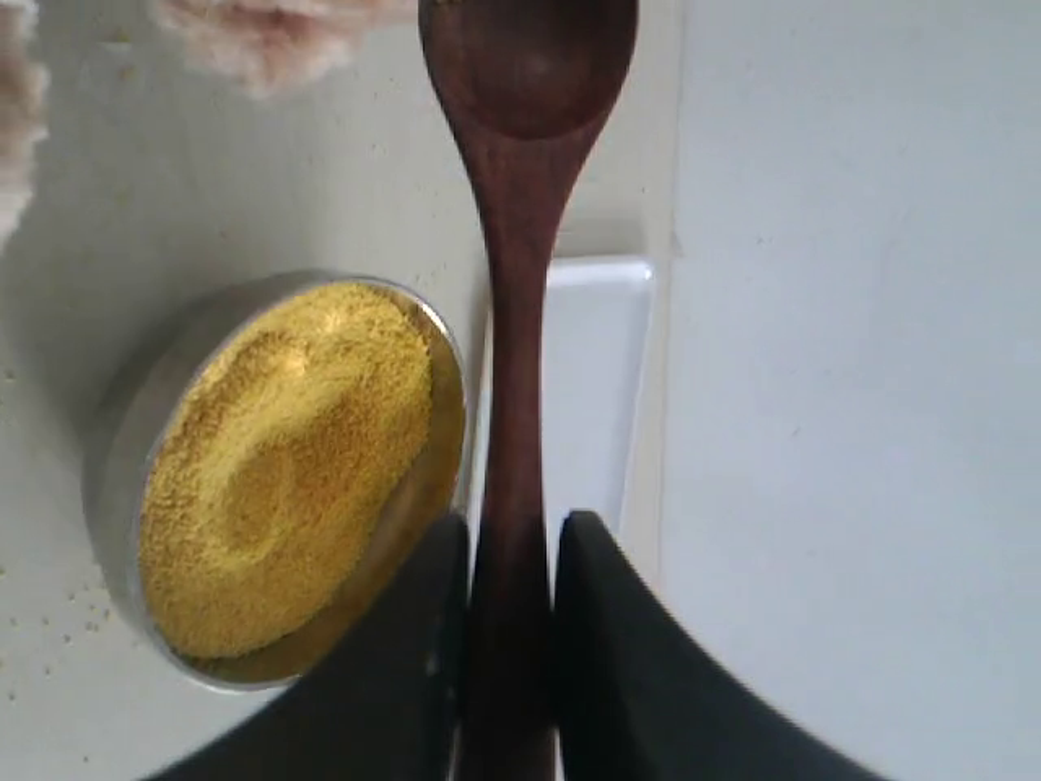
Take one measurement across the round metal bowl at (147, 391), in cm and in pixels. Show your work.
Physical size ≈ 12.9 cm
Opposite edges: (133, 624), (406, 290)
Size in the image = √((406 − 133)² + (624 − 290)²) = 431 px
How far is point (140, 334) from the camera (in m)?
0.264
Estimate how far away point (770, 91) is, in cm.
51.5
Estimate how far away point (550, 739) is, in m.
0.099
